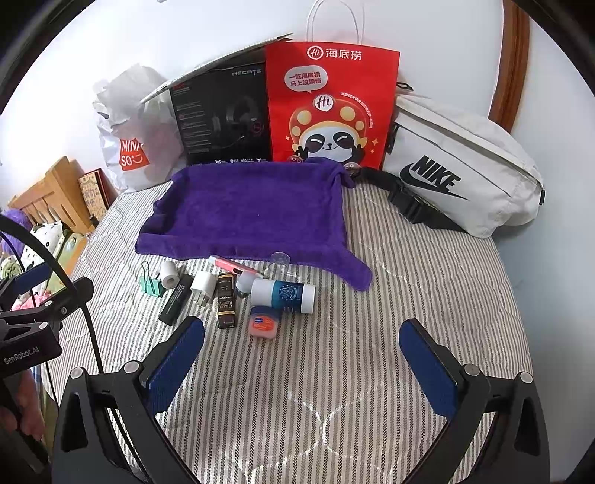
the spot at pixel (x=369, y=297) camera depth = 29.0 cm
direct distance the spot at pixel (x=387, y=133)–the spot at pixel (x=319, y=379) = 42.8 cm
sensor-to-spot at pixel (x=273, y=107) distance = 36.1 cm
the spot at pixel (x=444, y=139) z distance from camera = 30.6 cm
